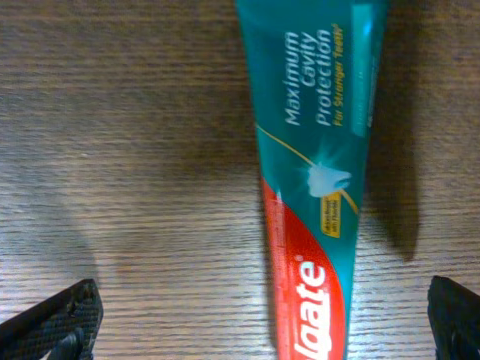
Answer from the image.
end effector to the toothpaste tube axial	0.2 in
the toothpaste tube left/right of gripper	Right
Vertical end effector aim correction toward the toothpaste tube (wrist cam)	Up
